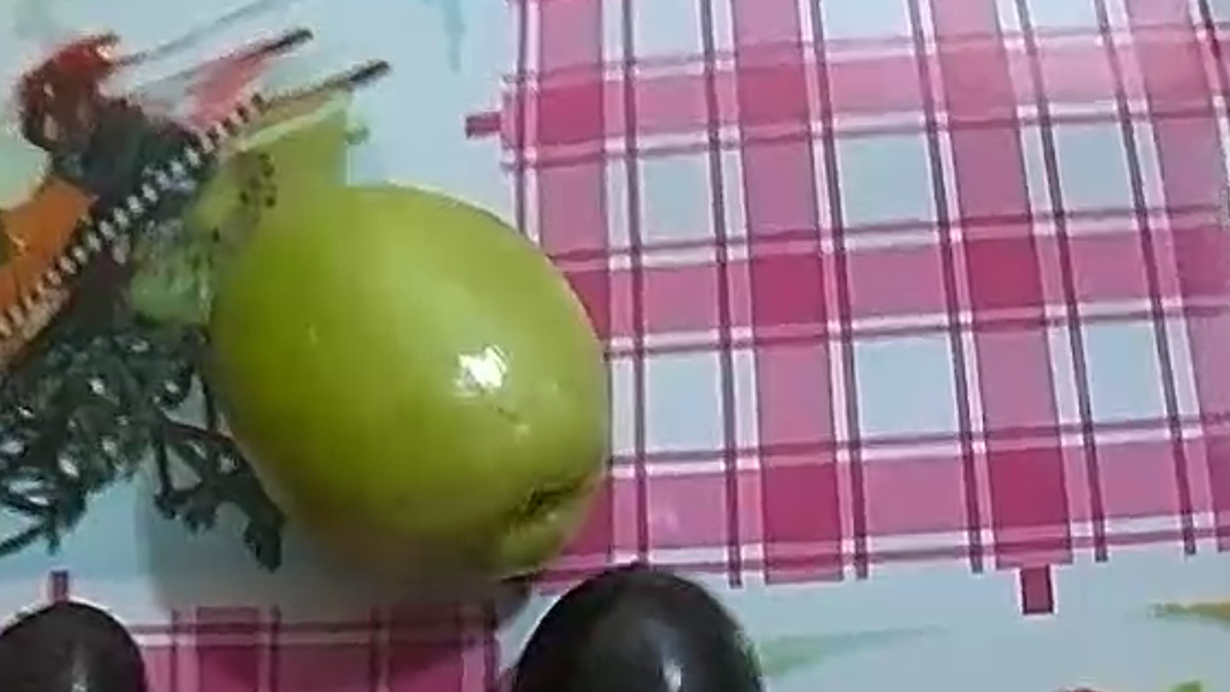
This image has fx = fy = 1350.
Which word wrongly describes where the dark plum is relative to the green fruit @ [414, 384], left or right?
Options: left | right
left
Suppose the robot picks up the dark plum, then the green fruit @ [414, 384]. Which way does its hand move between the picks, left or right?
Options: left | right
left
